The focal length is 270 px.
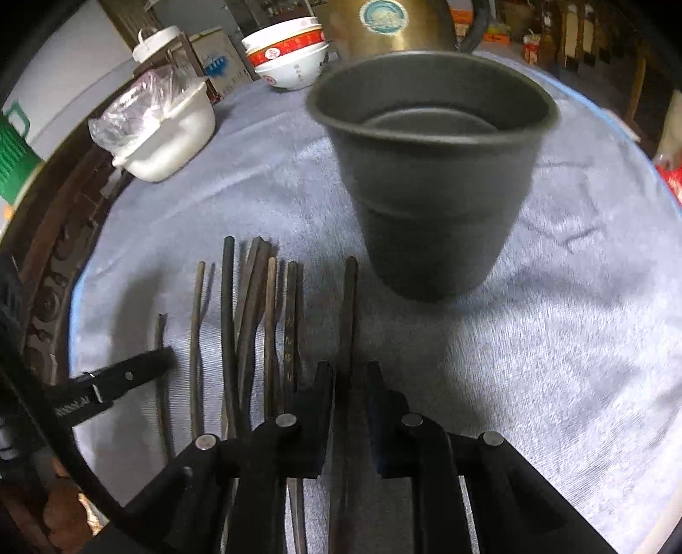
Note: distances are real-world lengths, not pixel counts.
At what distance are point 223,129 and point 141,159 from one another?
0.438ft

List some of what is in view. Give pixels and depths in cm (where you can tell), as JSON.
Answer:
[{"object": "dark grey holder cup", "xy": [431, 178], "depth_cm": 5.9}, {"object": "green flask", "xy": [10, 156]}]

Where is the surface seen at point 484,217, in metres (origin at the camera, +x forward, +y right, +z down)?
(0.070, 0.043, -0.019)

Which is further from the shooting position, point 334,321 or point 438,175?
point 334,321

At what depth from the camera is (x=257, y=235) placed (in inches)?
7.46

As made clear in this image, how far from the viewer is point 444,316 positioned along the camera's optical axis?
0.13 m

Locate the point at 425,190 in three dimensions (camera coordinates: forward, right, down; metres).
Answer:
(0.064, 0.022, -0.023)

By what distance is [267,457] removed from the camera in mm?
57

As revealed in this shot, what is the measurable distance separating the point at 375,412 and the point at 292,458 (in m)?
0.03

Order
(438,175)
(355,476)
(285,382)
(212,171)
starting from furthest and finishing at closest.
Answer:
(212,171) → (285,382) → (355,476) → (438,175)

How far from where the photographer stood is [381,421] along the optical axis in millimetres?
75

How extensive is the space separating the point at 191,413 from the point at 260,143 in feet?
0.89

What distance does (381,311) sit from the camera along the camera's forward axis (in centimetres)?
13.8

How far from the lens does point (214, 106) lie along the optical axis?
0.43m

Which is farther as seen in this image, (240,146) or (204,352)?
(240,146)

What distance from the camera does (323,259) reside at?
0.16 m

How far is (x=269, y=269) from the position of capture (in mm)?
160

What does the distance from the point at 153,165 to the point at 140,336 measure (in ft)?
0.80
